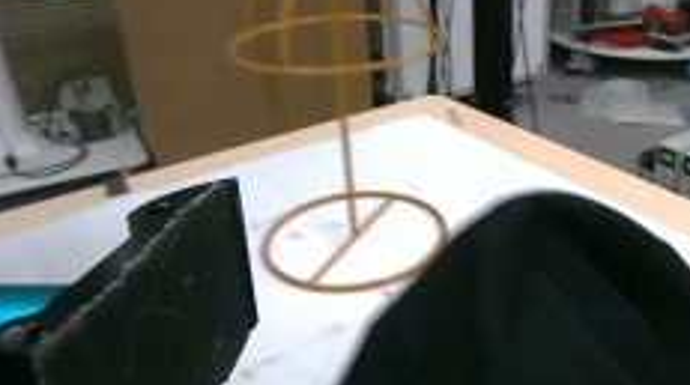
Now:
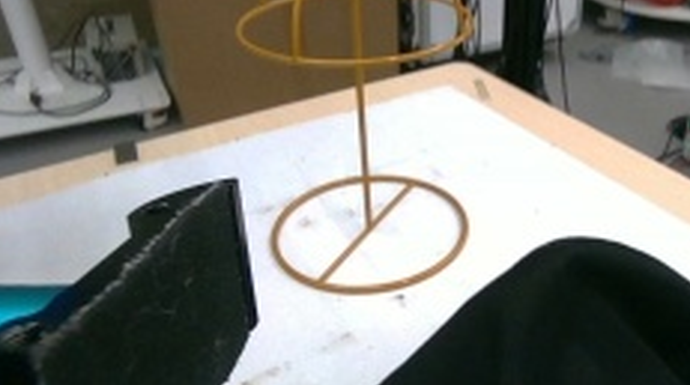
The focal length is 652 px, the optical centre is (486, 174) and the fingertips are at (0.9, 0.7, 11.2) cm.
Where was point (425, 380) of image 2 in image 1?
[416, 308]
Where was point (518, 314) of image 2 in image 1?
[492, 245]
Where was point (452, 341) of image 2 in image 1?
[437, 276]
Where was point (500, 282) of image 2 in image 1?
[478, 224]
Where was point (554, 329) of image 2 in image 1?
[521, 257]
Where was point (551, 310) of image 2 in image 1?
[517, 240]
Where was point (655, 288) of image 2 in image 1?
[610, 231]
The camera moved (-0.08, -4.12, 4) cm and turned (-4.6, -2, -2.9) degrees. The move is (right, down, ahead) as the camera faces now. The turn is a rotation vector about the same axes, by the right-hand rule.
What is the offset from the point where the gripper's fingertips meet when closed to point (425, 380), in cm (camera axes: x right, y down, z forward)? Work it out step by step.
Same point in image 1: (416, 308)
Lens distortion: small
Without the rotation = (416, 308) rotated by (4.6, 2, 2.9) degrees = (434, 251)
Parallax in y = 251 - 380 = -129 px
Pixels from centre = 251 - 174 = 77 px
Depth = (focal length × move down - pixels from centre × move ahead) / parallax = (652 × (-4.12) - 77 × 4) / (-129) = (-2686.24 - 308) / (-129) = -2994.24 / (-129) = 23.2 cm
Right of the camera = (x - centre x) × depth / focal length = (425 - 486) × 23.2 / 652 = -2.2 cm
Down from the camera = (y - centre y) × depth / focal length = (380 - 174) × 23.2 / 652 = 7.3 cm
From the fingertips = (right, down, depth) - fingertips = (-2.2, 7.3, 23.2) - (0.9, 0.7, 11.2) = (-3.1, 6.6, 12.0) cm
Between the fingers? no
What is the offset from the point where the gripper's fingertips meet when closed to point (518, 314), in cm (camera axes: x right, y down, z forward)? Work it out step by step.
Same point in image 1: (492, 245)
Lens distortion: small
Without the rotation = (492, 245) rotated by (4.6, 2, 2.9) degrees = (512, 193)
Parallax in y = 193 - 314 = -121 px
Pixels from centre = 193 - 174 = 19 px
Depth = (focal length × move down - pixels from centre × move ahead) / parallax = (652 × (-4.12) - 19 × 4) / (-121) = (-2686.24 - 76) / (-121) = -2762.24 / (-121) = 22.8 cm
Right of the camera = (x - centre x) × depth / focal length = (518 - 486) × 22.8 / 652 = 1.1 cm
Down from the camera = (y - centre y) × depth / focal length = (314 - 174) × 22.8 / 652 = 4.9 cm
From the fingertips = (right, down, depth) - fingertips = (1.1, 4.9, 22.8) - (0.9, 0.7, 11.2) = (0.2, 4.2, 11.6) cm
Between the fingers? no
